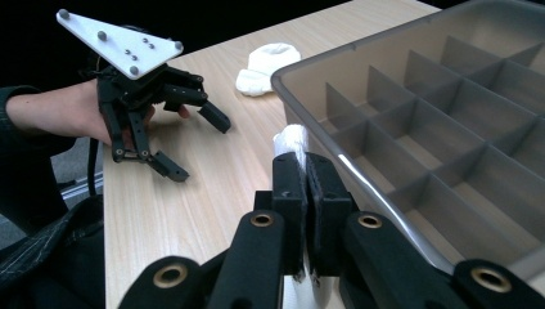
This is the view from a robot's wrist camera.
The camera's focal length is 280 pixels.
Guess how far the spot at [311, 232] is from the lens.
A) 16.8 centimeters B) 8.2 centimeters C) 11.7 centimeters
B)
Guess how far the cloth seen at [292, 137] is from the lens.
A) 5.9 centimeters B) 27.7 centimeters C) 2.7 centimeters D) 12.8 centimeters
D)
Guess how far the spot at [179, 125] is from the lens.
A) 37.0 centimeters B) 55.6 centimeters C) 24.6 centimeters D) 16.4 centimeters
A)
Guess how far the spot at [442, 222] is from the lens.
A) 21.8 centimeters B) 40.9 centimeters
A)
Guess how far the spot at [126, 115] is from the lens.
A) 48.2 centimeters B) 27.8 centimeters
B)
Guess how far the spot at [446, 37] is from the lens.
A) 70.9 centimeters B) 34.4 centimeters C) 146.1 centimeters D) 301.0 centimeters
B)
